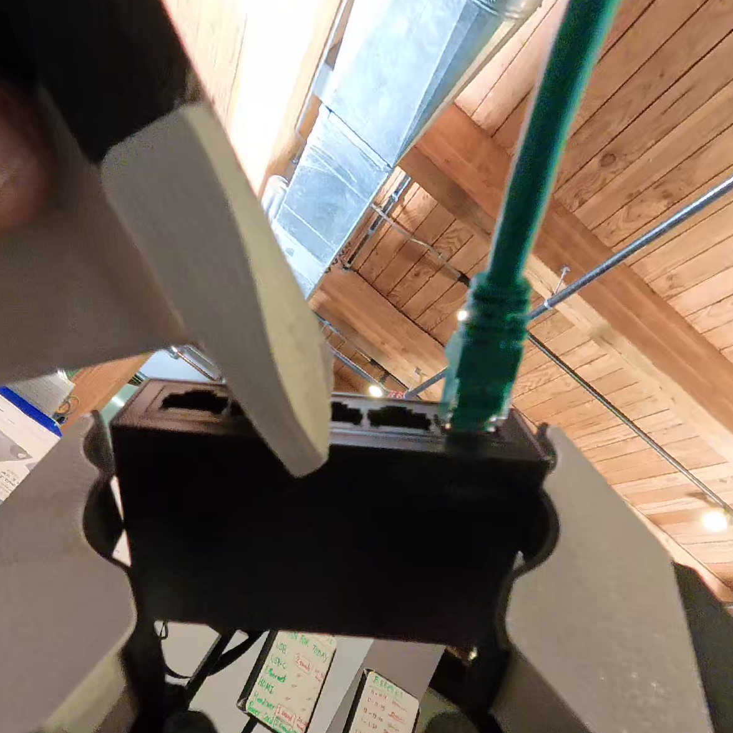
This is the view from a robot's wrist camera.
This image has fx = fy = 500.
Prompt: Do you think the surface at (448, 529) or the metal duct at (432, 20) is closer to the camera?
Response: The surface at (448, 529)

Prompt: How far back from the lens is the surface at (327, 247) (cm)?
Response: ~233.5 centimeters

Prompt: What depth would a depth sensor at the camera report for the surface at (726, 121) (cm)?
Response: ~218.0 centimeters

Prompt: depth of the surface at (728, 145)
Give it in cm.
Response: ~222.1 centimeters

